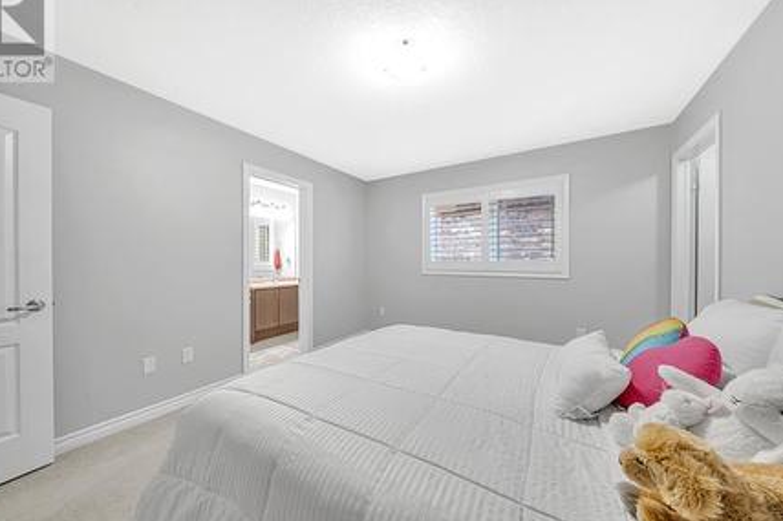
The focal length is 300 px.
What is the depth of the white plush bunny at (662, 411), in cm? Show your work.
Edge pixels: (607, 427), (711, 402)
Actual size ≈ 29.3 cm
Size in the image = sqrt((711 - 607)^2 + (427 - 402)^2) = 107 px
Depth = focal length * actual size / size in the image = 300 * 29.3 / 107 = 82.1 cm
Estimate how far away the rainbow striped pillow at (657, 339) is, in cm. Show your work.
Edge pixels: (620, 355), (686, 324)
Actual size ≈ 32.0 cm
Size in the image = sqrt((686 - 620)^2 + (355 - 324)^2) = 73 px
Depth = focal length * actual size / size in the image = 300 * 32.0 / 73 = 131.5 cm
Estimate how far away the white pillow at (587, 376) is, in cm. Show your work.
Edge pixels: (592, 331), (592, 419)
Actual size ≈ 31.5 cm
Size in the image = 419 - 331 = 88 px
Depth = focal length * actual size / size in the image = 300 * 31.5 / 88 = 107.4 cm
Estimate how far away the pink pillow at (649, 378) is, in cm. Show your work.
Edge pixels: (616, 399), (723, 371)
Actual size ≈ 38.0 cm
Size in the image = sqrt((723 - 616)^2 + (399 - 371)^2) = 111 px
Depth = focal length * actual size / size in the image = 300 * 38.0 / 111 = 102.7 cm
